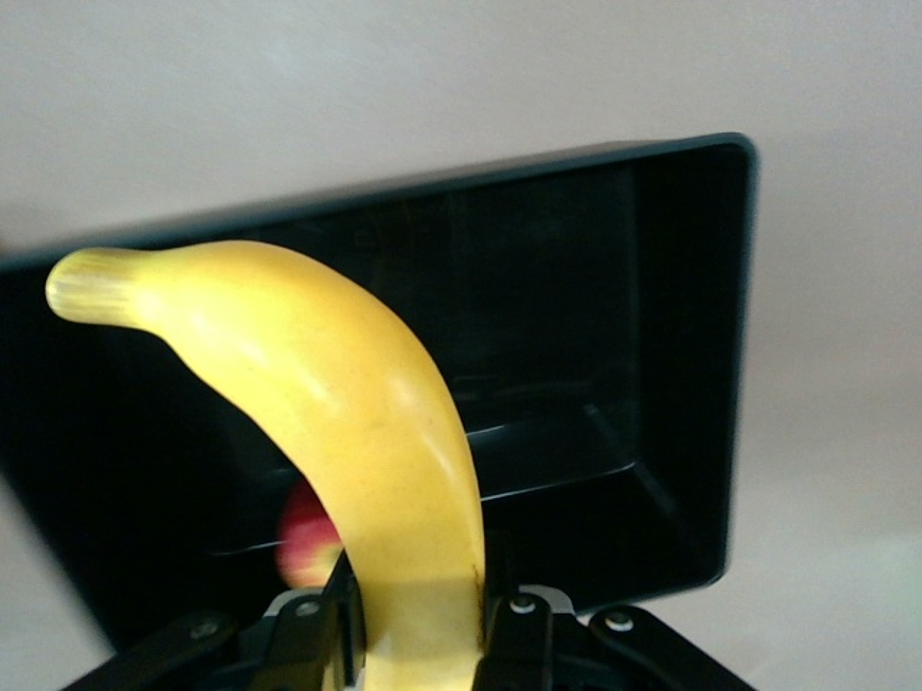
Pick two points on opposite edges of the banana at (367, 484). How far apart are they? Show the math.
Physical span: about 10.3 cm
Edge pixels: (173, 249), (479, 620)
Apparent span = sqrt((479 - 173)^2 + (620 - 249)^2) = 481 px
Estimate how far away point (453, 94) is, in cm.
28.0
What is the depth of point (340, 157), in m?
0.285
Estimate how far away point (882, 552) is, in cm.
47.6
